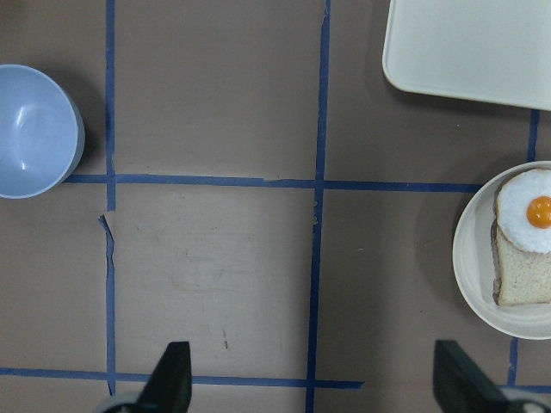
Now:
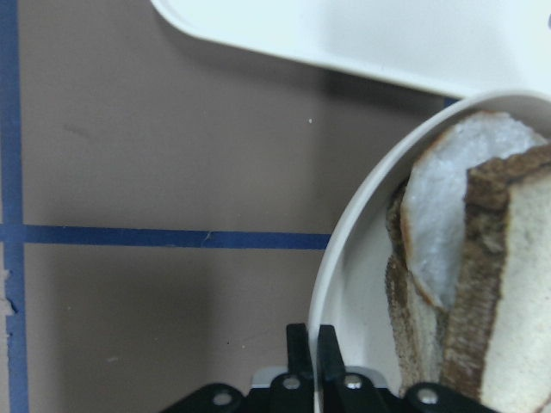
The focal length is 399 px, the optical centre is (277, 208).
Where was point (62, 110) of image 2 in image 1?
[343, 127]
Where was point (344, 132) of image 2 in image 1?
[476, 130]
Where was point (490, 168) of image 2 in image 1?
out of view
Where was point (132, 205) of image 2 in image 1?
[371, 170]
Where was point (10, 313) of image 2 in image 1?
[315, 223]
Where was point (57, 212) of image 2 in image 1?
[338, 174]
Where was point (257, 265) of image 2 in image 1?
[432, 200]
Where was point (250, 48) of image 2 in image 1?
[430, 93]
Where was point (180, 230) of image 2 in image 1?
[393, 182]
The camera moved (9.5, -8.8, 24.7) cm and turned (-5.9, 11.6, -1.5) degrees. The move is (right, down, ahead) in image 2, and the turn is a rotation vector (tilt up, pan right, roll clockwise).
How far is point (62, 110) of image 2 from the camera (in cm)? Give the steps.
Match in image 1: (343, 127)
Lens distortion: small
Without the rotation = (343, 127) rotated by (5.9, -11.6, 1.5) degrees = (265, 85)
Shift in x = 265 - 62 = 203 px
Pixels from centre = 265 - 277 = -12 px
Depth = (focal length · move right - pixels from centre · move ahead) / shift = (399 · 9.5 - (-12) · 24.7) / 203 = (3790.5 - (-296.4)) / 203 = 4086.9 / 203 = 20.1 cm
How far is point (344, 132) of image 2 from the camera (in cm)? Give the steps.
Match in image 1: (476, 130)
Lens distortion: small
Without the rotation = (476, 130) rotated by (5.9, -11.6, 1.5) degrees = (389, 98)
Shift in x = 389 - 344 = 45 px
Pixels from centre = 389 - 277 = 112 px
Depth = (focal length · move right - pixels from centre · move ahead) / shift = (399 · 9.5 - 112 · 24.7) / 45 = (3790.5 - 2766.4) / 45 = 1024.1 / 45 = 22.8 cm
